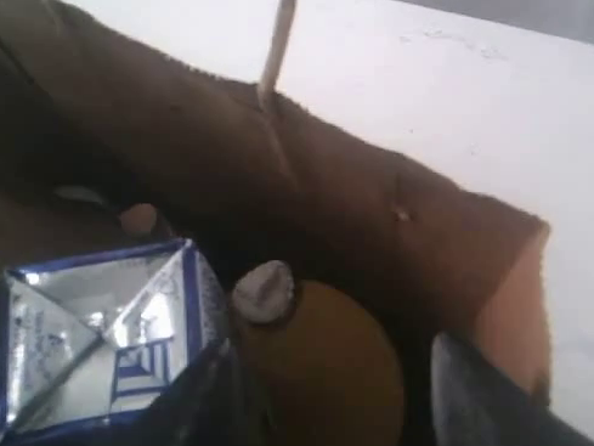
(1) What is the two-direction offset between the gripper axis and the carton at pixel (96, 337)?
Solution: Left 0.050 m / up 0.006 m
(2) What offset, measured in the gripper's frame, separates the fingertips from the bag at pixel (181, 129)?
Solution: Left 0.045 m / up 0.036 m / forward 0.084 m
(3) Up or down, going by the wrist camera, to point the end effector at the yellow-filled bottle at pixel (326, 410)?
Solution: Down
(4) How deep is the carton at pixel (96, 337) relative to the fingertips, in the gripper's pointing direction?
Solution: 0.011 m
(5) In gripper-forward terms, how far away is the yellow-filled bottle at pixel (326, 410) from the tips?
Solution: 0.073 m
